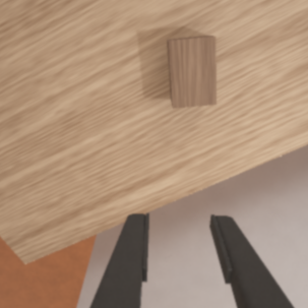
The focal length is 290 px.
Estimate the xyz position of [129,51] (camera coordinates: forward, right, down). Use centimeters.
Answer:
(37.1, -3.1, -13.0)

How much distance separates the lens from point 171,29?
36.2 cm

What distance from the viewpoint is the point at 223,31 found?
1.190ft

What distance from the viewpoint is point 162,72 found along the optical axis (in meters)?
0.381

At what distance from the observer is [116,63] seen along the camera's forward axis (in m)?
0.377

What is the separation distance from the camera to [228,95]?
15.47 inches

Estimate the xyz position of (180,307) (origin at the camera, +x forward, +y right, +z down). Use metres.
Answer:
(0.485, 0.045, 0.261)

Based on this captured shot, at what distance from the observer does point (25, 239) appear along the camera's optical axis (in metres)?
0.485

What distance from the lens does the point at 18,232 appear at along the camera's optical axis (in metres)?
0.480

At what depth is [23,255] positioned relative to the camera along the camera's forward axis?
499 mm
